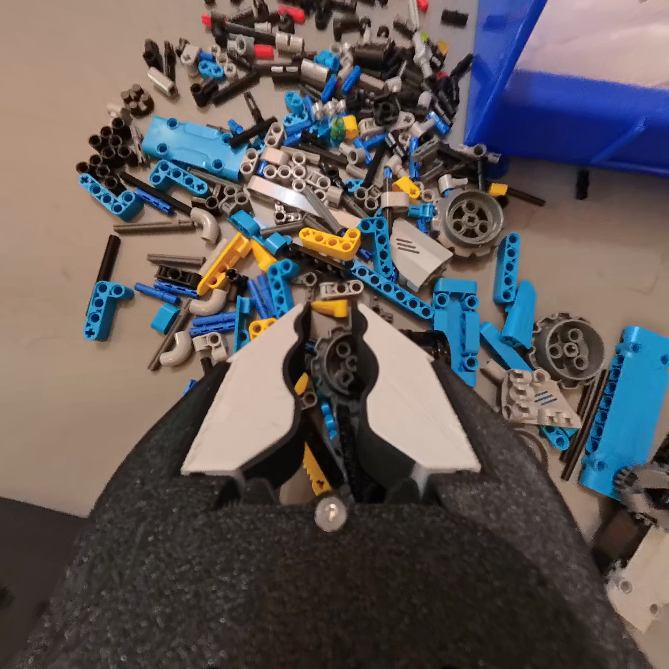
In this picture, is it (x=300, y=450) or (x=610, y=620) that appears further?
(x=300, y=450)

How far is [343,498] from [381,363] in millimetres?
84

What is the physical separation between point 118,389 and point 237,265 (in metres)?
0.09

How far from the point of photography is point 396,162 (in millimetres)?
158

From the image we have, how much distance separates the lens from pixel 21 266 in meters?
0.15

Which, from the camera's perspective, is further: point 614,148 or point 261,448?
point 614,148

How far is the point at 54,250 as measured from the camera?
6.15 inches

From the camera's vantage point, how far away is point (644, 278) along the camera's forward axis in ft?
0.53

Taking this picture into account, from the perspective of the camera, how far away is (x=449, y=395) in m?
0.08

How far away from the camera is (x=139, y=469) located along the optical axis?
0.06 metres

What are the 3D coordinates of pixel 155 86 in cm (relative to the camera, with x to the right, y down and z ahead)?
(-10.7, -14.9, 16.8)

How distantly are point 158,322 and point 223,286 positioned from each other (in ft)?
0.12

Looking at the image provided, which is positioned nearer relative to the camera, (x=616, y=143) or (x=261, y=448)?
(x=261, y=448)

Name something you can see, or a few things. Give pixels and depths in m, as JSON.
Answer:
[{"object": "blue bin", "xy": [564, 119], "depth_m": 0.122}, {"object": "table", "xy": [54, 145], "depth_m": 0.163}, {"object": "dark grey wheel hub", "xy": [338, 358], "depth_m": 0.139}]

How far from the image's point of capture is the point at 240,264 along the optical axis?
158 mm

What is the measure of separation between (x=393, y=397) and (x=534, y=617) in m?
0.05

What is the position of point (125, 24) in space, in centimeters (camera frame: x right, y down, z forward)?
(-12.8, -19.0, 17.2)

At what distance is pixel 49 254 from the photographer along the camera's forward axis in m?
0.16
